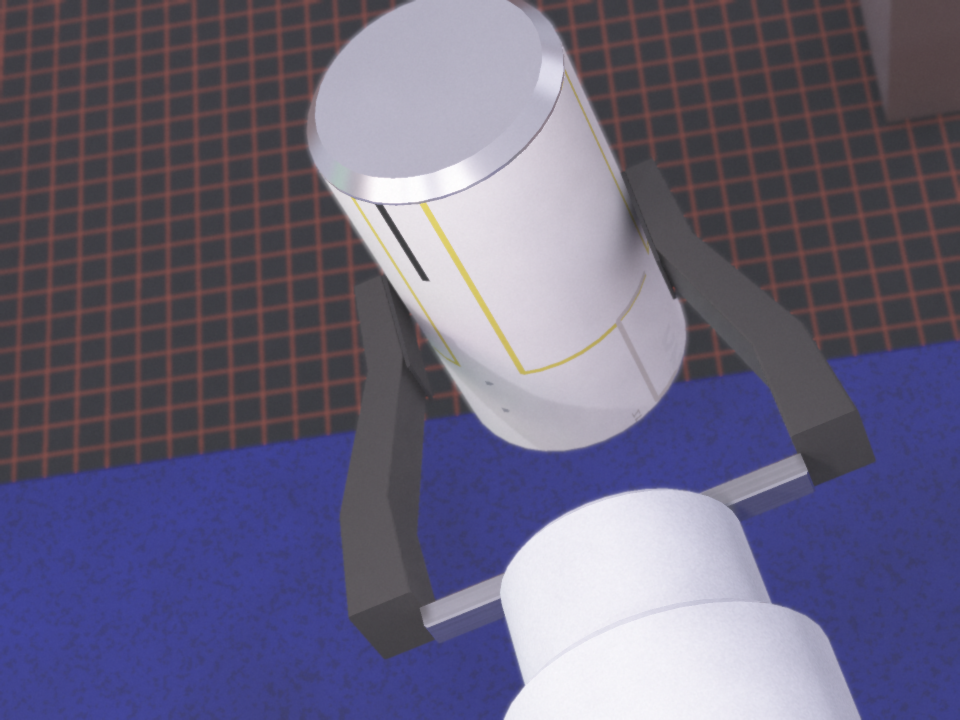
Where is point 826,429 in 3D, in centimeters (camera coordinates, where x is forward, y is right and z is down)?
(44.0, 7.8, 1.6)

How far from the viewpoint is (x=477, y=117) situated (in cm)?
45.7

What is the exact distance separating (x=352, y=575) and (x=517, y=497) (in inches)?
11.13

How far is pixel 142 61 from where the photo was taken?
74.99 inches

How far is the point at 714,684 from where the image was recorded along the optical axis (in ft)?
1.268

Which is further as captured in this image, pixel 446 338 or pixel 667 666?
pixel 446 338

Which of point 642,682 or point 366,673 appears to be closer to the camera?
point 642,682

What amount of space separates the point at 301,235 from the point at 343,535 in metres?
1.328

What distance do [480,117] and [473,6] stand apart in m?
0.037

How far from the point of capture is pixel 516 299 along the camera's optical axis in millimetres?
486

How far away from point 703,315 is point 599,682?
125mm

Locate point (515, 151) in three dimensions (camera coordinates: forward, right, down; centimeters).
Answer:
(45.2, 0.8, -4.8)

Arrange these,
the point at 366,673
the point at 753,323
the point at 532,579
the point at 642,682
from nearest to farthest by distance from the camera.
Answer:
1. the point at 642,682
2. the point at 532,579
3. the point at 753,323
4. the point at 366,673

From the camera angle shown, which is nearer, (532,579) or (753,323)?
(532,579)

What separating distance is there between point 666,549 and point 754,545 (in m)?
0.304

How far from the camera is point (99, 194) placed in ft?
6.032

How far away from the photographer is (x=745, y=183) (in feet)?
5.668

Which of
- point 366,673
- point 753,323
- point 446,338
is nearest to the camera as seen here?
point 753,323

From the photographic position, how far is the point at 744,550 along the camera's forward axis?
432mm

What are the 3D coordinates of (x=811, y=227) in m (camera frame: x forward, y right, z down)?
(1.696, 0.286, -0.114)

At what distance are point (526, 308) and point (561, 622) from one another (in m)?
0.100

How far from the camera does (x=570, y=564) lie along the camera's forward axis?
16.57 inches

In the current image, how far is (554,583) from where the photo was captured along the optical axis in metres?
0.422
